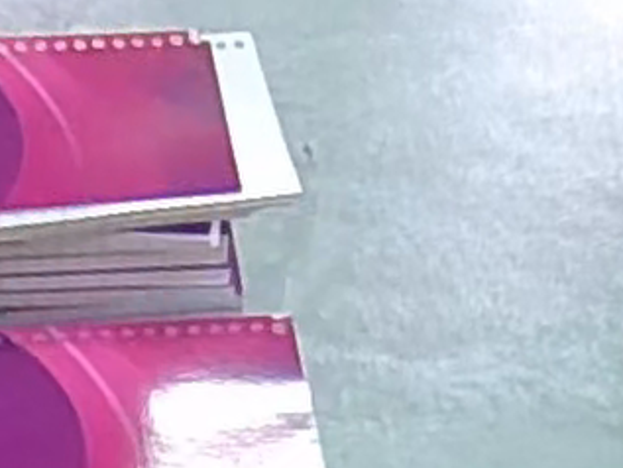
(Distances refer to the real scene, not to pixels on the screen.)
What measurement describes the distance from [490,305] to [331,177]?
0.357ft

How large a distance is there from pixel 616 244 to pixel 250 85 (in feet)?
0.756

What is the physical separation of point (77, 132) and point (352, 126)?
269mm

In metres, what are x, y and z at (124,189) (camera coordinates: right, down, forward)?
(-0.055, -0.013, 0.410)

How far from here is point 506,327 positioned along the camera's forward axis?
57.3cm

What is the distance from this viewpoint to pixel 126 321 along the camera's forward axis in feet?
1.359

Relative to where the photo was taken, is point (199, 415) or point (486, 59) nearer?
point (199, 415)

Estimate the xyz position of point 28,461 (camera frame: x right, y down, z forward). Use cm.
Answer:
(-7.6, 6.1, 36.6)

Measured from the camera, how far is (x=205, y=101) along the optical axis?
444 mm

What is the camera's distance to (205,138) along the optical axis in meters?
0.430

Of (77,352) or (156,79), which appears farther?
(156,79)

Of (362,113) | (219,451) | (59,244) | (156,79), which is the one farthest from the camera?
(362,113)

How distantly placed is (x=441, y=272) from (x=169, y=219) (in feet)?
0.688

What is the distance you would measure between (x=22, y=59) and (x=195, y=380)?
130mm

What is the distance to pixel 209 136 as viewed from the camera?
0.430 metres

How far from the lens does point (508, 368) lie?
1.824 feet

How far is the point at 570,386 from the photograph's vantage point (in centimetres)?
54.9

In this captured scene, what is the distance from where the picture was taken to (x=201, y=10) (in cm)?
73.8

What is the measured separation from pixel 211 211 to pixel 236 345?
0.136 feet

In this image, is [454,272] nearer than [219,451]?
No

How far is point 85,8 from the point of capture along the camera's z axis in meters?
0.740

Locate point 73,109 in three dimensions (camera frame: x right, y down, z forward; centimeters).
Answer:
(-7.5, -3.9, 43.5)

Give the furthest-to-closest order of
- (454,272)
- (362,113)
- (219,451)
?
1. (362,113)
2. (454,272)
3. (219,451)
